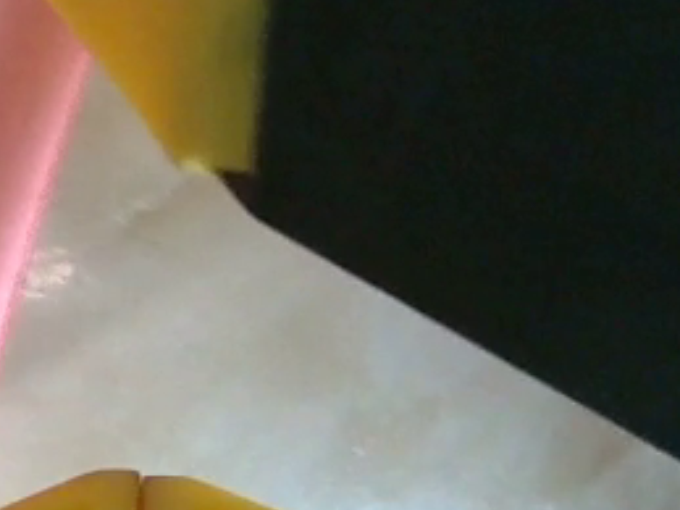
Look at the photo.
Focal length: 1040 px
Depth comparison of point column 174, row 30 and point column 32, row 159: the farther is point column 32, row 159.
Point column 32, row 303 appears at a camera distance of 0.104 metres.
The distance from point column 300, row 166 to point column 174, row 30 is 0.012 metres.
Point column 216, row 222 lies at roughly 0.117 metres from the camera.
